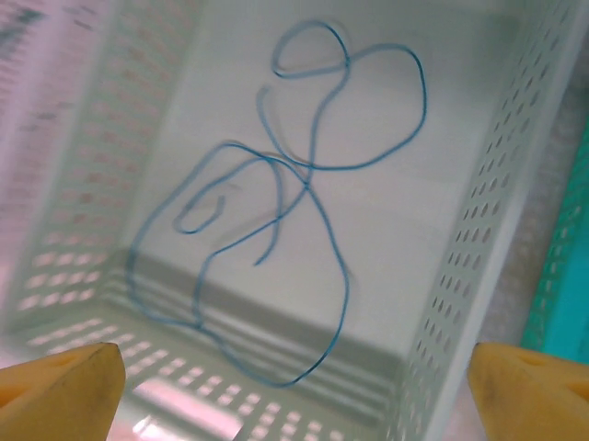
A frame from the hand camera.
Was the camera aimed too far left to have the white perforated plastic basket at pixel (120, 91) centred? Answer: no
If a hook dragged the teal basket at pixel (557, 330) horizontally until it lined up with the picture's centre, would it move right or left? Answer: left
